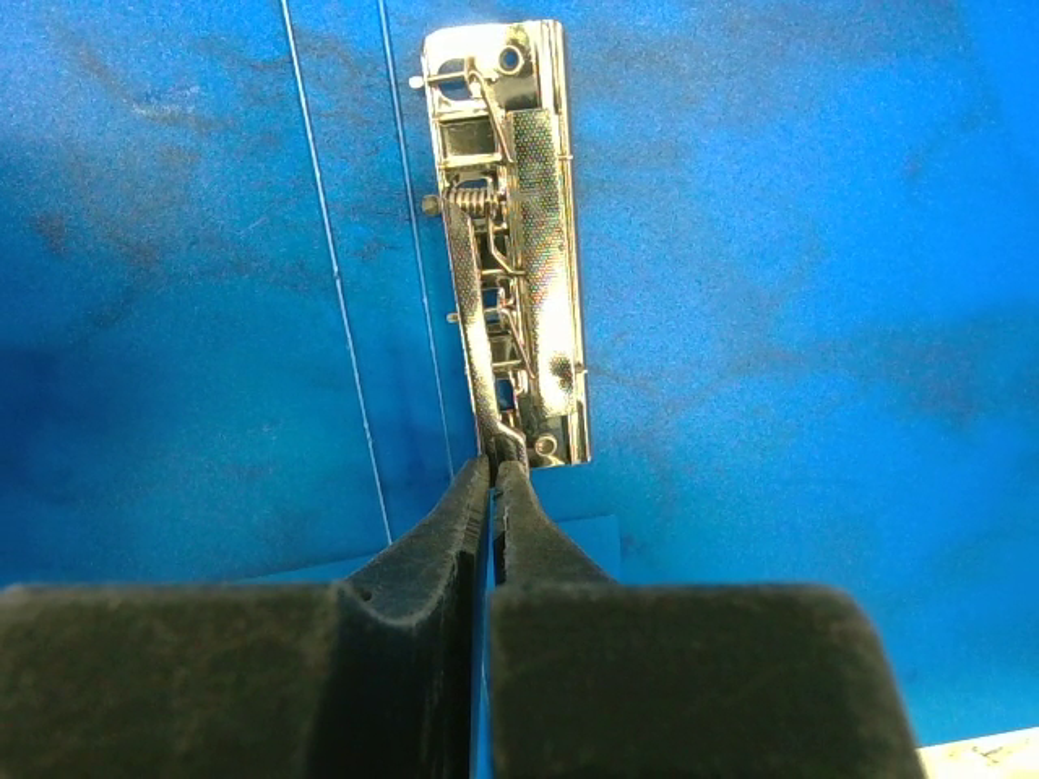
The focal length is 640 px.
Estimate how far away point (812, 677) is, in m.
0.030
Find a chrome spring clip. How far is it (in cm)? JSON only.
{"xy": [512, 244], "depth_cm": 13.6}
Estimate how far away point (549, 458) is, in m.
0.155
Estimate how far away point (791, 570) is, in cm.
18.8
